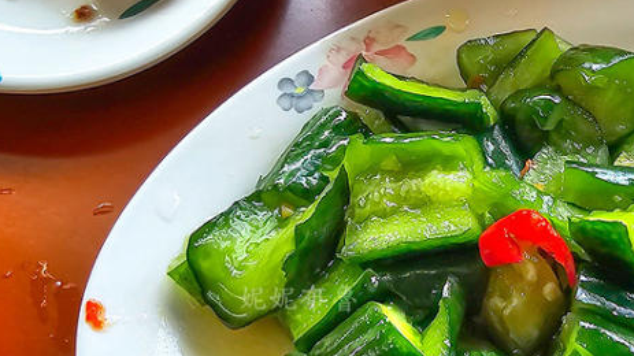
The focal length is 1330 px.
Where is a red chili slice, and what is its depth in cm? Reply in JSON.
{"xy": [522, 237], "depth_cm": 30.4}
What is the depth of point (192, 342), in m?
0.319
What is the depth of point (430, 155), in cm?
31.6
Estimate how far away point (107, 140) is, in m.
0.376
